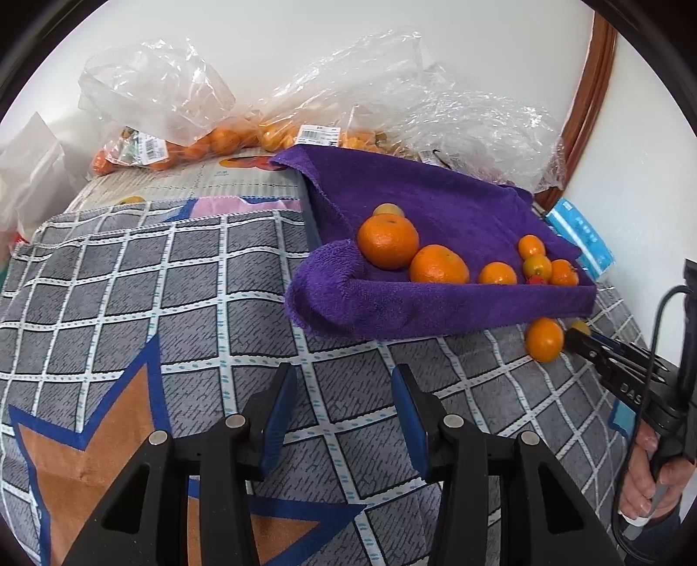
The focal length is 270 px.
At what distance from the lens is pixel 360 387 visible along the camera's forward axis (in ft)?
0.415

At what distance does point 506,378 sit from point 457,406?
0.164ft

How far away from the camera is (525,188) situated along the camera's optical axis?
0.432 metres

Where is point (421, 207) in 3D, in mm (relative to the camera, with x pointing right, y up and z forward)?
(82, 101, 265)

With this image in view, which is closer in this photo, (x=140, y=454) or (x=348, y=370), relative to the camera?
(x=140, y=454)

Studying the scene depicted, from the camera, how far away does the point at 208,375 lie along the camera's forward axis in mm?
109

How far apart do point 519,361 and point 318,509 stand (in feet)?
0.532

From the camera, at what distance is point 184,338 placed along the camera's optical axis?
11.8cm

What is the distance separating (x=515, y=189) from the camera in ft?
1.115

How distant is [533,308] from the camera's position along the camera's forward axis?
0.172 meters

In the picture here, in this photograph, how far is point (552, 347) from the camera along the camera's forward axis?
15.0cm

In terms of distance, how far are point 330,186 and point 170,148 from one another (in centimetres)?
18.3

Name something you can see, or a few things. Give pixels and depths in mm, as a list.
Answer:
- oval orange fruit (544, 339): 153 mm
- grey checked cloth (130, 283): 132 mm

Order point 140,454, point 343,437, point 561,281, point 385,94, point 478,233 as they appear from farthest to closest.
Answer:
point 385,94 > point 478,233 > point 561,281 > point 343,437 > point 140,454

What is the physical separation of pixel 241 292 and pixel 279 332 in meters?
0.034

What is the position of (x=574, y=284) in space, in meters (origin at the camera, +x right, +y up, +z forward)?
(0.242, 0.019, 0.204)

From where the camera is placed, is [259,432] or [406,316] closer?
[259,432]

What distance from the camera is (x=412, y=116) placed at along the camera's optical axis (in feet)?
1.029
